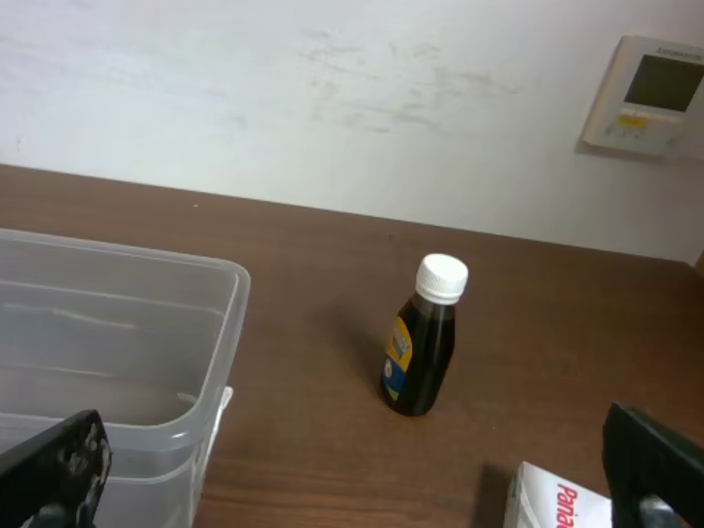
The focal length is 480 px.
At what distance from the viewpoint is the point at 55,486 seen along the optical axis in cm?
7.2

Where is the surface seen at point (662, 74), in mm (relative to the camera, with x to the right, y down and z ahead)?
(377, -231, 584)

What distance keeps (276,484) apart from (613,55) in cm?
60.0

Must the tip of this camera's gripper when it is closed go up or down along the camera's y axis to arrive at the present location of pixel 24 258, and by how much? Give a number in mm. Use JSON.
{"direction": "up", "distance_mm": 37}

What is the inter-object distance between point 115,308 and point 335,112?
0.384 metres

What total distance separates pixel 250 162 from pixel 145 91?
14.5cm

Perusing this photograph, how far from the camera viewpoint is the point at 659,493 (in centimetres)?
7.4

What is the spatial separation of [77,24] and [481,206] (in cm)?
53.8

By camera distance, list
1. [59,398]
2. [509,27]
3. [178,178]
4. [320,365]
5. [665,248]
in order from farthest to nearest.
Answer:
[665,248], [178,178], [509,27], [320,365], [59,398]

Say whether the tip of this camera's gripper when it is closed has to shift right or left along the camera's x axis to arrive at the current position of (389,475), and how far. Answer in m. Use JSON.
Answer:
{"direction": "right", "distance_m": 0.026}

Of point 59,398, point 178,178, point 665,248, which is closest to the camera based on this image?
point 59,398

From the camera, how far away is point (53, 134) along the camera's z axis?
22.41 inches

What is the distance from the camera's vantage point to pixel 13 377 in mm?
294

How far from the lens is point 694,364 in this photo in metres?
0.481

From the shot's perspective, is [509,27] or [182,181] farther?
[182,181]

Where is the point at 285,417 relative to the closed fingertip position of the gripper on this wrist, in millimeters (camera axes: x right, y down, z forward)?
(-41, 67, 220)

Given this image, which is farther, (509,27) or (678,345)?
(509,27)

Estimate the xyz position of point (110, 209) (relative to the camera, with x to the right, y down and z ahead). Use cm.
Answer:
(-27.7, -6.3, 53.6)

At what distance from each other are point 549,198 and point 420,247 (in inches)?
8.22

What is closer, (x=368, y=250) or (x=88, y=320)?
(x=88, y=320)

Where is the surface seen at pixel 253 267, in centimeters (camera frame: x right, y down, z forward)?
(-10.0, 0.4, 47.8)

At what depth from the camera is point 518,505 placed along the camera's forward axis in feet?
0.870

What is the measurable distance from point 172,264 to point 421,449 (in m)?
0.198

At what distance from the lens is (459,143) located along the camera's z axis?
2.006ft

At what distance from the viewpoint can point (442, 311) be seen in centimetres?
30.2

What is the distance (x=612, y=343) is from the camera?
483 mm

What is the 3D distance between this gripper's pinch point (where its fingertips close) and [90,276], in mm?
237
